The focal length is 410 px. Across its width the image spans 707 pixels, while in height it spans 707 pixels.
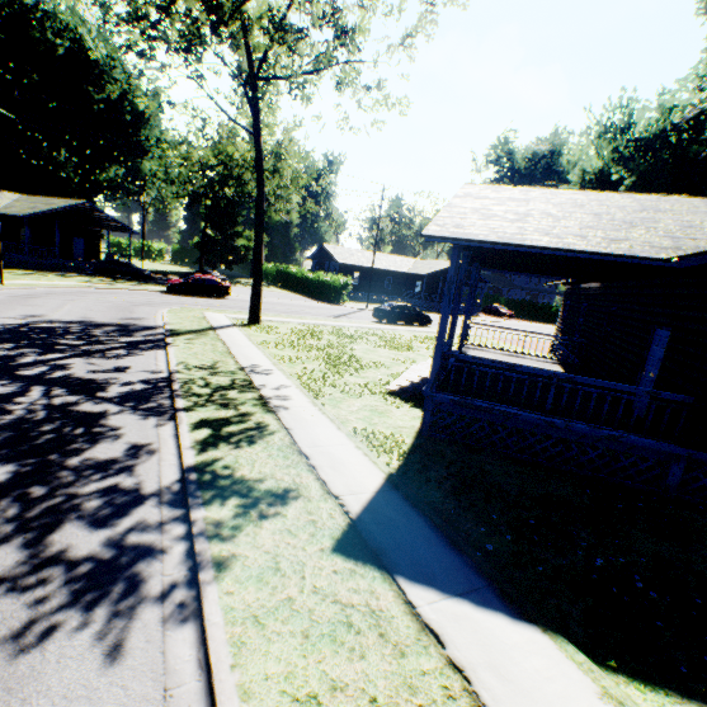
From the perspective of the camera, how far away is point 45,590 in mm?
4009

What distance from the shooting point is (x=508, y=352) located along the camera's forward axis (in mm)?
18237

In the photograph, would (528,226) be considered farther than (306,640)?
Yes

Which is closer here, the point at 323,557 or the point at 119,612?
the point at 119,612

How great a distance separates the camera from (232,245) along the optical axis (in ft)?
219

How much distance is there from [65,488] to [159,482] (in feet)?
4.04

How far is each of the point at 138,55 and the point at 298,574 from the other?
2458 centimetres

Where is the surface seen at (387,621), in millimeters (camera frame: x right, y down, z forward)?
(353, 2774, 4094)

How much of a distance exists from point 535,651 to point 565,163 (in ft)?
308

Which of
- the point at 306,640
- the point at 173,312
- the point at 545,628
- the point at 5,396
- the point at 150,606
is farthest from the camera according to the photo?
the point at 173,312

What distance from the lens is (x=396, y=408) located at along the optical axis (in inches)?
449

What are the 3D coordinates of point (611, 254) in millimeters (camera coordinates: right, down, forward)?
(4619, -1761, 7421)

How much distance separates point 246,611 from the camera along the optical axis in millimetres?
3979

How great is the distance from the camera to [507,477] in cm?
800

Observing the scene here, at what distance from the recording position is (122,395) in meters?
9.56

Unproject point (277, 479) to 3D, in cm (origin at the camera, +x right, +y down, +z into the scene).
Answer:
(-125, 207, 656)

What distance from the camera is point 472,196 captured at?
11658mm

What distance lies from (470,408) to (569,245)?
151 inches

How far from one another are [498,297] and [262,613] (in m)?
69.8

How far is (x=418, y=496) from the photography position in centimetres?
676

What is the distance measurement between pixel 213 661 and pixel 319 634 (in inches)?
38.5

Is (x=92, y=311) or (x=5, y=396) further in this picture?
(x=92, y=311)

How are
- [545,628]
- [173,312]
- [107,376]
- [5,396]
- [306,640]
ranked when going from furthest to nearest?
1. [173,312]
2. [107,376]
3. [5,396]
4. [545,628]
5. [306,640]
